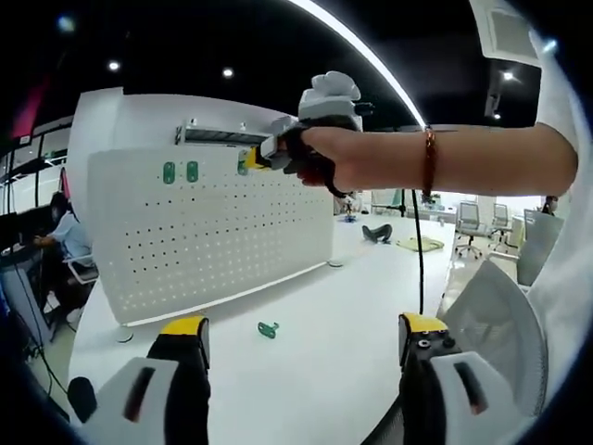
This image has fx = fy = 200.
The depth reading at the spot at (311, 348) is 11.8 inches.
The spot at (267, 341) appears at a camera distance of 12.4 inches.
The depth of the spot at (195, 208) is 14.6 inches.
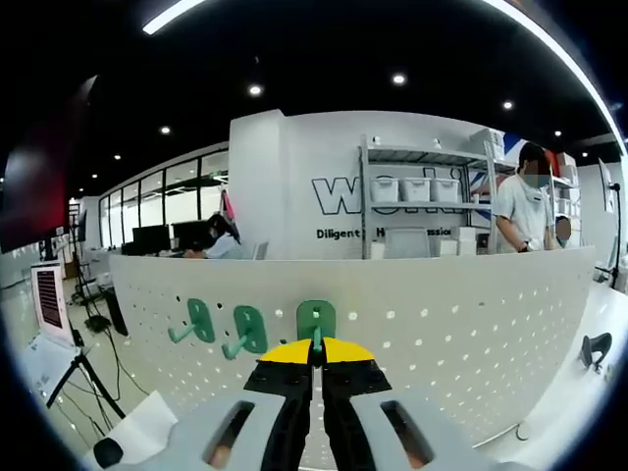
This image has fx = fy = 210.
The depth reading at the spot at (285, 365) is 3.0 inches.
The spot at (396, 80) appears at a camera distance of 64.0 inches.
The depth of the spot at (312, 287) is 5.2 inches.
